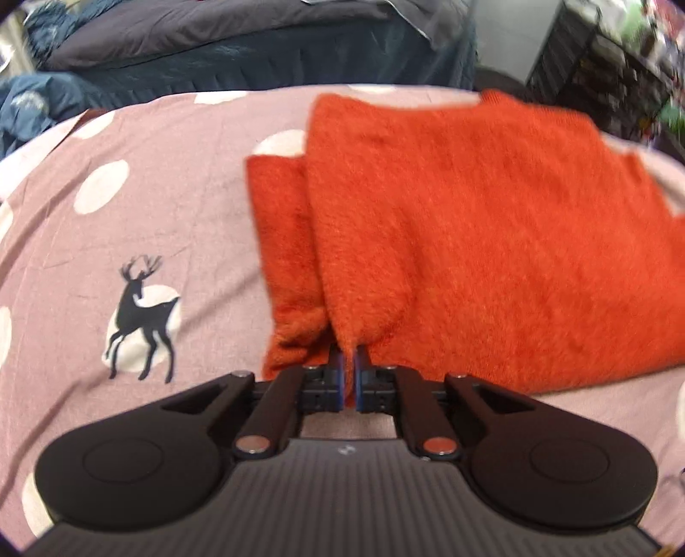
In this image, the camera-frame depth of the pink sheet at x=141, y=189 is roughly 9.5 inches.
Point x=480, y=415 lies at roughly 2.8 inches from the camera.
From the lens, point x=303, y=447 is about 2.4 inches away.
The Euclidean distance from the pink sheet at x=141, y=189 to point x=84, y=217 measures 2.7 inches.
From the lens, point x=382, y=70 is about 23.2 inches away.
